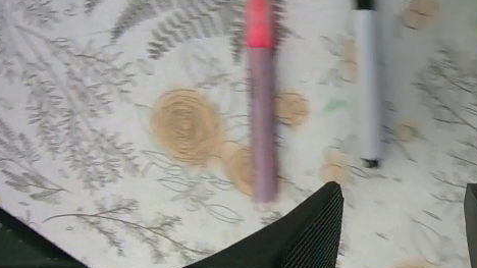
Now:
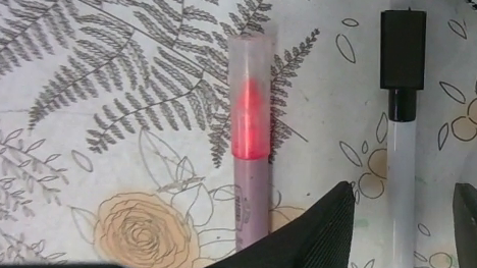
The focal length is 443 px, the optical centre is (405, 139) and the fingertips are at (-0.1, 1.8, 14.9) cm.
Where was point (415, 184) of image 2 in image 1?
[379, 66]
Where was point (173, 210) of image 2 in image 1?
[206, 102]
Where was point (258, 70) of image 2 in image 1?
out of view
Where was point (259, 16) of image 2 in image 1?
out of view
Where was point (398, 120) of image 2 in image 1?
[359, 9]
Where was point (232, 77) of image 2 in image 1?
out of view
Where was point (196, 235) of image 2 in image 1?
[222, 122]
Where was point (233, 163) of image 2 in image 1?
[248, 60]
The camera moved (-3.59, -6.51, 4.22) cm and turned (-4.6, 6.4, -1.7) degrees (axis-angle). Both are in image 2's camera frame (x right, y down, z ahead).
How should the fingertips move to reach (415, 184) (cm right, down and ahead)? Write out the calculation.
Same point in image 1: (379, 66)
Lens distortion: small
Corrected for the turn = (379, 66) rotated by (4.6, -6.4, 1.7) degrees = (331, 26)
Parallax in y = 26 - 184 = -158 px
Pixels from centre = 26 - 139 = -113 px
Depth = (focal length * move down - pixels from centre * move ahead) / parallax = (443 * (-6.51) - (-113) * 4.22) / (-158) = (-2883.93 - (-476.86)) / (-158) = -2407.07 / (-158) = 15.2 cm
Right of the camera = (x - centre x) * depth / focal length = (415 - 405) * 15.2 / 443 = 0.3 cm
Down from the camera = (y - centre y) * depth / focal length = (184 - 139) * 15.2 / 443 = 1.5 cm
From the fingertips = (right, down, depth) - fingertips = (0.3, 1.5, 15.2) - (-0.1, 1.8, 14.9) = (0.4, -0.3, 0.3) cm
Between the fingers? yes
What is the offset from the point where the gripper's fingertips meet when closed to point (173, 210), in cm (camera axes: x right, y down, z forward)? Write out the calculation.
Same point in image 1: (206, 102)
Lens distortion: small
Corrected for the turn = (206, 102) rotated by (4.6, -6.4, 1.7) degrees = (142, 55)
Parallax in y = 55 - 210 = -155 px
Pixels from centre = 55 - 139 = -84 px
Depth = (focal length * move down - pixels from centre * move ahead) / parallax = (443 * (-6.51) - (-84) * 4.22) / (-155) = (-2883.93 - (-354.48)) / (-155) = -2529.45 / (-155) = 16.3 cm
Right of the camera = (x - centre x) * depth / focal length = (173 - 405) * 16.3 / 443 = -8.5 cm
Down from the camera = (y - centre y) * depth / focal length = (210 - 139) * 16.3 / 443 = 2.6 cm
From the fingertips = (right, down, depth) - fingertips = (-8.5, 2.6, 16.3) - (-0.1, 1.8, 14.9) = (-8.4, 0.8, 1.4) cm
Between the fingers? no
